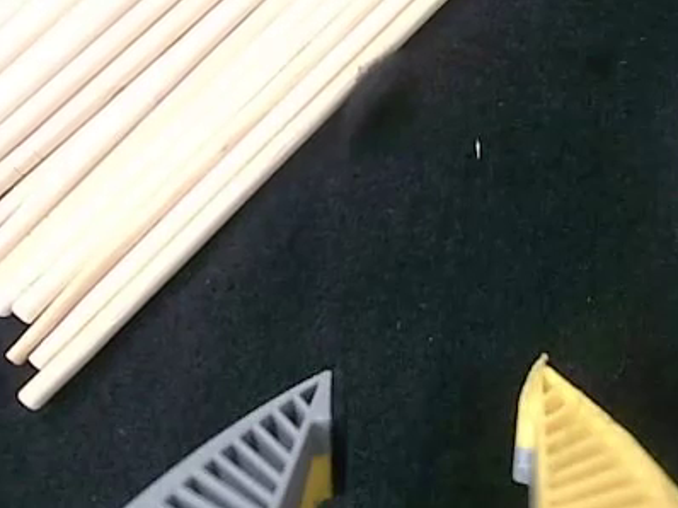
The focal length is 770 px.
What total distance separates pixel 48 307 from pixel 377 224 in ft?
0.25

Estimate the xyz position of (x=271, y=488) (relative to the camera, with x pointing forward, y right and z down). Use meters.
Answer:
(0.104, -0.009, 0.032)

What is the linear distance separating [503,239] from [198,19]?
9.4 cm

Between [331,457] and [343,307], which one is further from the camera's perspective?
[343,307]

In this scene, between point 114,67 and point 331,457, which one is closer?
point 331,457

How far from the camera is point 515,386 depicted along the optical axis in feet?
0.51

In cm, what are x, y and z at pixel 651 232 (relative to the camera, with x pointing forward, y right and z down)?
(16.3, 6.7, -0.5)

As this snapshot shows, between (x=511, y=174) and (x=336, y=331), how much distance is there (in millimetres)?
53

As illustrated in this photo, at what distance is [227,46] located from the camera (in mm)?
193

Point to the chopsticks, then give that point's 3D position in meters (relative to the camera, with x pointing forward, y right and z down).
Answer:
(157,98), at (0.190, -0.044, -0.037)

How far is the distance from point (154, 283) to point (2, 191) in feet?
0.15

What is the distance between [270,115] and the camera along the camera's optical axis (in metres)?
0.18

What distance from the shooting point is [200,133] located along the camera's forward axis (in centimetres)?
18.4

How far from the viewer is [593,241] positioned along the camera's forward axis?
164 millimetres

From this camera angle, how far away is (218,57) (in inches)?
7.54

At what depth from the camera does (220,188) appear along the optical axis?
0.18 metres

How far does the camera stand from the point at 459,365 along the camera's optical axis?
15.9 centimetres
